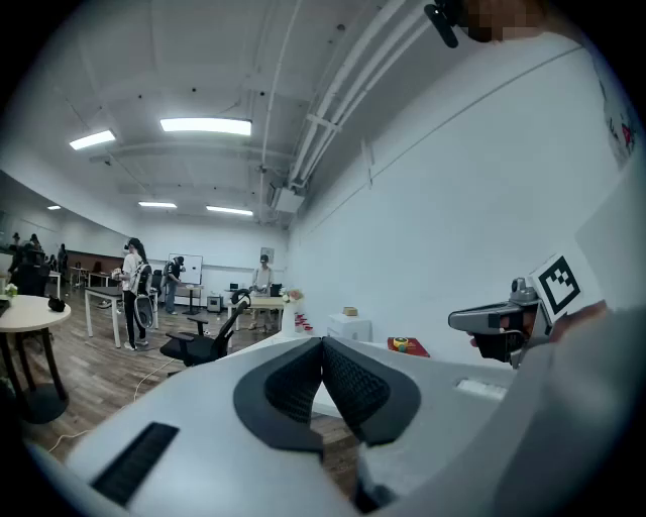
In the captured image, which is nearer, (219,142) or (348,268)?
(348,268)

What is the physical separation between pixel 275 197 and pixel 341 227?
6.979 ft

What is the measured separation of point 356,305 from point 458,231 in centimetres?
113.3

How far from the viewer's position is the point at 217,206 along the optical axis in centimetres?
358.4

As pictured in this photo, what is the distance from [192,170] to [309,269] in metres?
3.778

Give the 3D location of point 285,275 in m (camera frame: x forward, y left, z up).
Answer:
(5.506, 1.405, -0.573)

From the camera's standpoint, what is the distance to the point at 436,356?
2.341 feet

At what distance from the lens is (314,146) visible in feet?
6.191

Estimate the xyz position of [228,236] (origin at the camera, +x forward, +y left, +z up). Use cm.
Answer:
(487.2, 335.0, 81.2)

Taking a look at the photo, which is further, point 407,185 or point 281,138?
point 281,138

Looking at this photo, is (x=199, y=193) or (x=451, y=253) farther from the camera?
(x=199, y=193)

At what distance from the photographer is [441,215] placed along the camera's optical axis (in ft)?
2.622

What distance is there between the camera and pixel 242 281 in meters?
4.963

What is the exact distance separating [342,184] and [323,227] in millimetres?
781

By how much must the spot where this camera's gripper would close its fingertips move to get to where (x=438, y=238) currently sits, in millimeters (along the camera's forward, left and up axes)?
(710, -714, 184)

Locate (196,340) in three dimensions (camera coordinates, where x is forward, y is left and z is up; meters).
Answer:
(1.202, 1.318, -0.845)

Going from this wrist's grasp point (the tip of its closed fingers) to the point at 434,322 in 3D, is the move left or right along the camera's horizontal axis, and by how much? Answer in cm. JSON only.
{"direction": "right", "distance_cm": 67.9}

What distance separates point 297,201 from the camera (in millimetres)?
3414

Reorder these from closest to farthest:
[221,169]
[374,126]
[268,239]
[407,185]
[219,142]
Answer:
[407,185], [374,126], [219,142], [221,169], [268,239]

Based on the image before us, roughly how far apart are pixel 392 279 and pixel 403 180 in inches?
32.10

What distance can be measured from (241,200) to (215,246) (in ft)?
6.179

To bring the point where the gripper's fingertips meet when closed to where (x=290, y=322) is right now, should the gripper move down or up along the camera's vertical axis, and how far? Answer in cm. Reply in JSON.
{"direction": "down", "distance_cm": 39.4}

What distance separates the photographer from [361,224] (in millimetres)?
1571

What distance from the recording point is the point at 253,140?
2352mm

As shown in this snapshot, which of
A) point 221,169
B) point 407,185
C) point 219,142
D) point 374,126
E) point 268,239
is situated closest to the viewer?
point 407,185

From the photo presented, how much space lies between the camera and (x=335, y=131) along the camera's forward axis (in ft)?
4.842

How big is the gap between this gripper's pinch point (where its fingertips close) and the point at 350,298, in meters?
1.609
